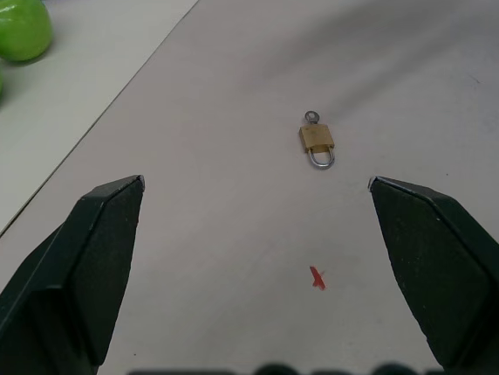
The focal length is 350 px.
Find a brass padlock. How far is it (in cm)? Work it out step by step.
Position in the image: (317, 139)
Endpoints: (302, 145), (330, 134)
Apparent size = sqrt((330 - 302)^2 + (145 - 134)^2) = 30 px
Actual size: about 2.4 cm
Depth = focal length * actual size / apparent size = 350 * 2.4 / 30 = 28.0 cm
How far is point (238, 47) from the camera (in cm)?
34.9
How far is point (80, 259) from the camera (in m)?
0.063
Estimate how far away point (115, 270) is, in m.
0.078
